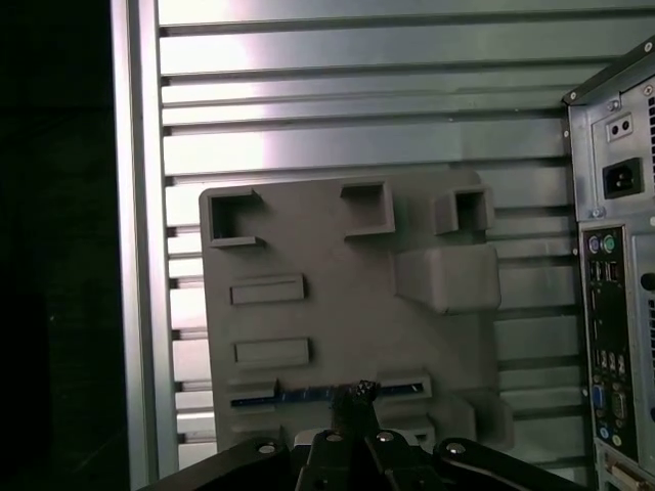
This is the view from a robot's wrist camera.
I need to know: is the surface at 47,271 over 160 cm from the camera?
No
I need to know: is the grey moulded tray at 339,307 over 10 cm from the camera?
Yes
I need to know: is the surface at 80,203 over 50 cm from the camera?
Yes
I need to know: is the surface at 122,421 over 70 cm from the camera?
Yes
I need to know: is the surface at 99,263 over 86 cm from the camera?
Yes
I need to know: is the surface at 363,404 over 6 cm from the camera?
Yes
